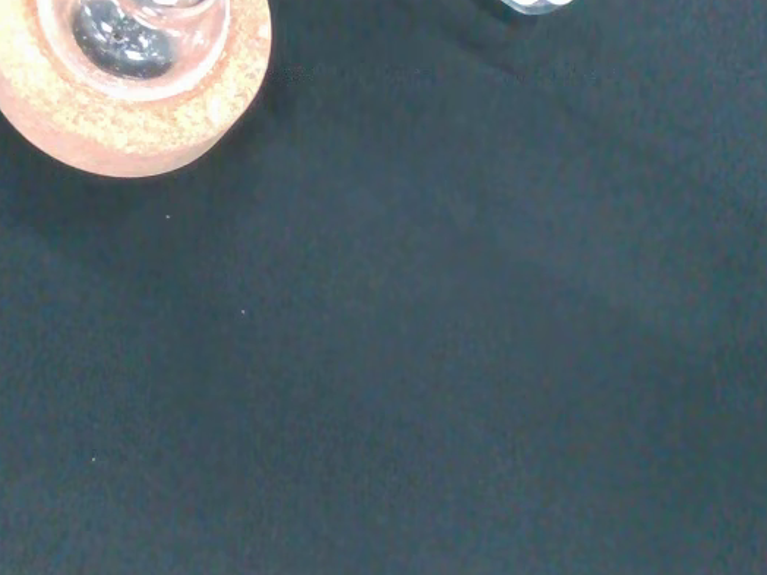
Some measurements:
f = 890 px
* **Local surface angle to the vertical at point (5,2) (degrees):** 81
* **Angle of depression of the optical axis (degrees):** 64
